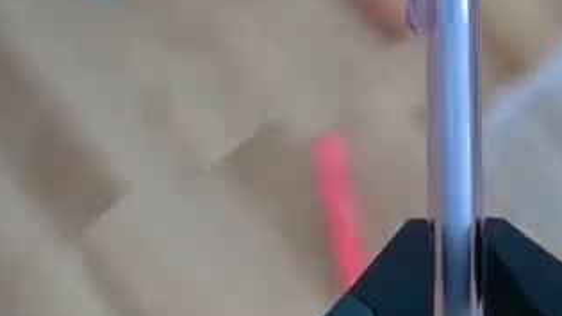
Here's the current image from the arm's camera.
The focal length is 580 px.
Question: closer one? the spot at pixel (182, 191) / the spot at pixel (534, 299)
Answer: The spot at pixel (534, 299).

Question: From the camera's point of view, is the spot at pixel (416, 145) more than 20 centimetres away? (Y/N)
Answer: Y.

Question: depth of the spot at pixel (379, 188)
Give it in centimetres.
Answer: Approximately 27.9 centimetres.

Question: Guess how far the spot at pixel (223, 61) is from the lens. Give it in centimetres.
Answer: Approximately 30.3 centimetres.

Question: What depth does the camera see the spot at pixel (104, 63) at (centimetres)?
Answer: Approximately 31.9 centimetres.

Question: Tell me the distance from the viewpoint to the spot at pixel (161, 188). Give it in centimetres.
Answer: Approximately 30.7 centimetres.

